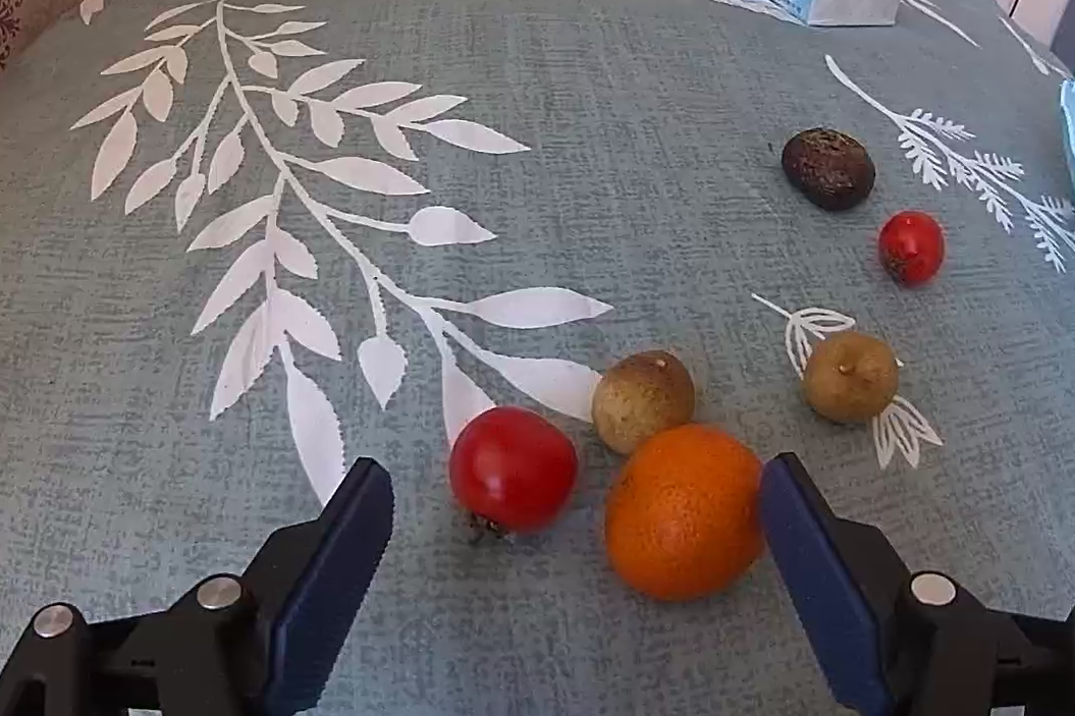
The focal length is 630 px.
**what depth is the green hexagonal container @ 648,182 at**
Green hexagonal container not visible

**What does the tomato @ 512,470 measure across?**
2.8 cm

